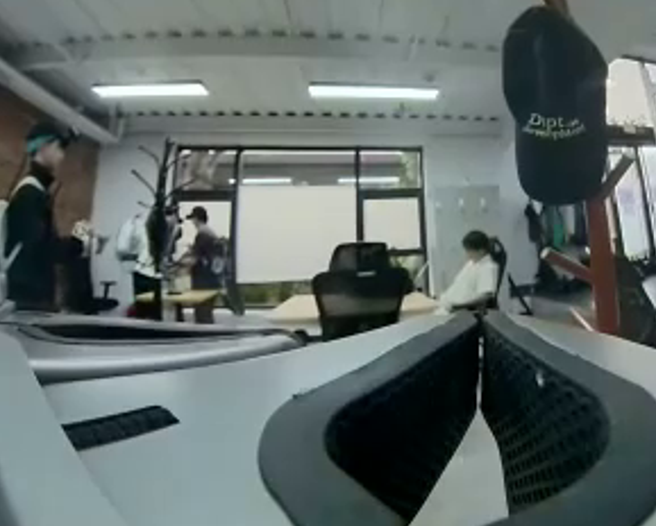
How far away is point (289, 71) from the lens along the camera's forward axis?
10.212ft

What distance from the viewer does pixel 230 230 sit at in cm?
468.1

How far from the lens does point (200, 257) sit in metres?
4.289

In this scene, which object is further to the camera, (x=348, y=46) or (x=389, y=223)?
(x=389, y=223)

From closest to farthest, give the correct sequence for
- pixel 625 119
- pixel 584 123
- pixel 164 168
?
pixel 584 123
pixel 164 168
pixel 625 119

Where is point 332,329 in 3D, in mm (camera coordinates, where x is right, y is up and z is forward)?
(16, -331, 1831)

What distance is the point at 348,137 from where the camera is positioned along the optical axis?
14.072ft

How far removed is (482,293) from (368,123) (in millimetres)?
2811

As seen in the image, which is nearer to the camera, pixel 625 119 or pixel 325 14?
pixel 325 14

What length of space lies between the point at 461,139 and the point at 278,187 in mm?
2514

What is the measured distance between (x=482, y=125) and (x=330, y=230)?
248.5cm

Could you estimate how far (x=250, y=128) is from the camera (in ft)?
14.512

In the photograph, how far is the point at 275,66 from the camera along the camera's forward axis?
3045mm

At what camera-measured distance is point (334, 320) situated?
1.817m

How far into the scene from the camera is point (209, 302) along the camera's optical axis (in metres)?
3.882

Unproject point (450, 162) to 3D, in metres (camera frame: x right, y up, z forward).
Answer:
(1.549, 1.285, 4.170)

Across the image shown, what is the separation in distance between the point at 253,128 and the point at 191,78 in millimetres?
1156

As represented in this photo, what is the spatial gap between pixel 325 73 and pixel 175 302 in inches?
98.83

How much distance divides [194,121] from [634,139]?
634.7 cm

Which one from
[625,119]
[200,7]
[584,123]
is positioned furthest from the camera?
[625,119]

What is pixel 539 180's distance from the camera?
357 mm

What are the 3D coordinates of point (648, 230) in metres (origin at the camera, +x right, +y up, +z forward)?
(4.592, 0.160, 3.634)
